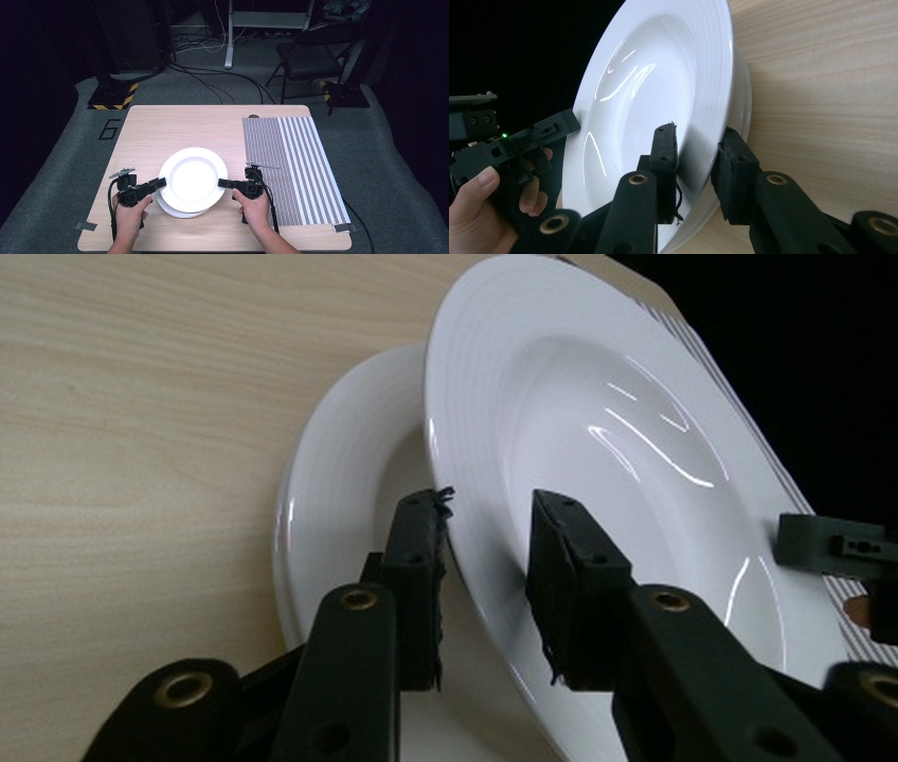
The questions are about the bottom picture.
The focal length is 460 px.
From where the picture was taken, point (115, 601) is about 5.2 in away.
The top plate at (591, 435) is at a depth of 7.8 in.
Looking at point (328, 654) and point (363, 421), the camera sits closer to point (328, 654).
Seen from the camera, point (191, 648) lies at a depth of 5.4 in.
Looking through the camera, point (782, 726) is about 1.8 in away.
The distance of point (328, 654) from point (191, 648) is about 4.0 in.
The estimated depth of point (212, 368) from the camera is 7.4 in.
